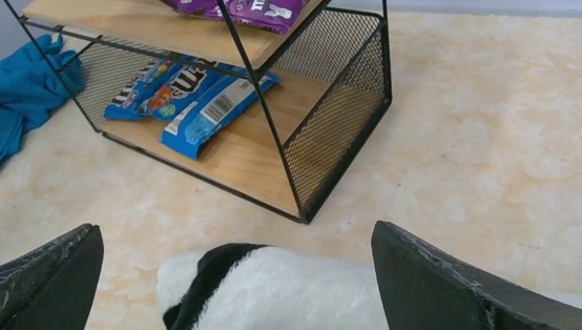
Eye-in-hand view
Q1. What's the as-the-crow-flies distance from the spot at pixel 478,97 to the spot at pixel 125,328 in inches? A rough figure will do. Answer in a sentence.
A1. The direct distance between the spot at pixel 478,97 and the spot at pixel 125,328 works out to 15 inches.

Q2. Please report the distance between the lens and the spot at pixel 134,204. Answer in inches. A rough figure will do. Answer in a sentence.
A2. The camera depth at the spot at pixel 134,204 is 17 inches.

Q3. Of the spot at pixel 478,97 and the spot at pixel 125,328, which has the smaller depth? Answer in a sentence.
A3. Of the spot at pixel 125,328 and the spot at pixel 478,97, the one nearer the lens is the spot at pixel 125,328.

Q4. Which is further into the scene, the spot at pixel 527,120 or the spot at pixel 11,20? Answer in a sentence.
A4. Between the spot at pixel 527,120 and the spot at pixel 11,20, the object deeper in the scene is the spot at pixel 11,20.

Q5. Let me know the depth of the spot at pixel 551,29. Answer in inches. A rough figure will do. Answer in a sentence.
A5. The camera's distance to the spot at pixel 551,29 comes out to 18 inches.

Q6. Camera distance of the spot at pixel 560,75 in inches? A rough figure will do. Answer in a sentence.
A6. The image puts the spot at pixel 560,75 at a depth of 17 inches.

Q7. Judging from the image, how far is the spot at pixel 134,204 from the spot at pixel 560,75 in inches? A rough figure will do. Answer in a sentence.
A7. A straight line from the spot at pixel 134,204 to the spot at pixel 560,75 would be 16 inches long.

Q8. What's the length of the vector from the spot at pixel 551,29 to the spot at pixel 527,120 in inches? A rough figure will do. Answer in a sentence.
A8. Between the spot at pixel 551,29 and the spot at pixel 527,120, the distance is 5 inches.

